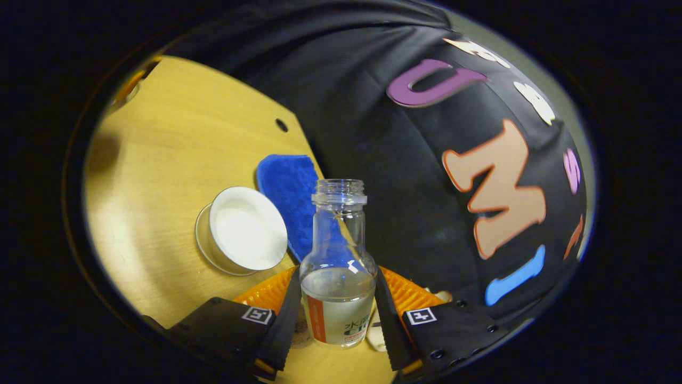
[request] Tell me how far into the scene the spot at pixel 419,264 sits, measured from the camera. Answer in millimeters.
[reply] Maybe 438 mm.
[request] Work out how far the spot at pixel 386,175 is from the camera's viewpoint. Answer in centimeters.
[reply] It's 49.3 cm away.
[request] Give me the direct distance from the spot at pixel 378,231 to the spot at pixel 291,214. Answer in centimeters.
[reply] My estimate is 29.9 cm.
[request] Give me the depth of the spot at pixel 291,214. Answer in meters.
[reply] It's 0.305 m away.
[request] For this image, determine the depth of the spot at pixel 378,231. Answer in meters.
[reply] The camera is 0.505 m from the spot at pixel 378,231.
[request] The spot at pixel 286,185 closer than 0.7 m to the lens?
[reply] Yes
